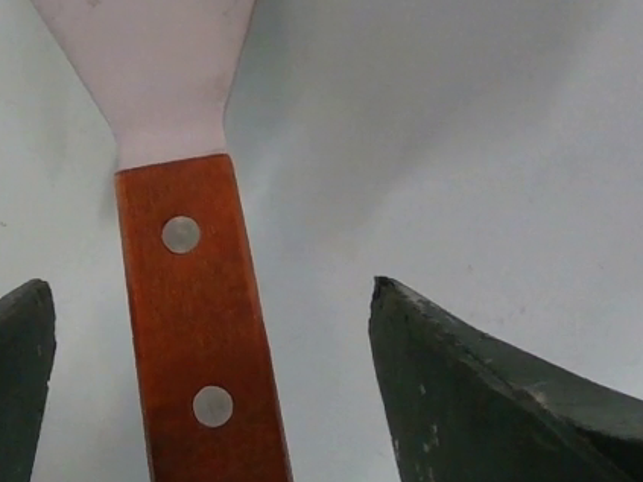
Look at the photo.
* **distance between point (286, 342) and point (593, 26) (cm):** 11.1
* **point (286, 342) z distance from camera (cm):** 17.8
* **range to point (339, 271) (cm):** 17.6
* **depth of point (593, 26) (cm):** 17.2
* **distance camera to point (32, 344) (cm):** 11.3
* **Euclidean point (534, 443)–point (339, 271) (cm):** 9.9
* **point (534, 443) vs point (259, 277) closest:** point (534, 443)
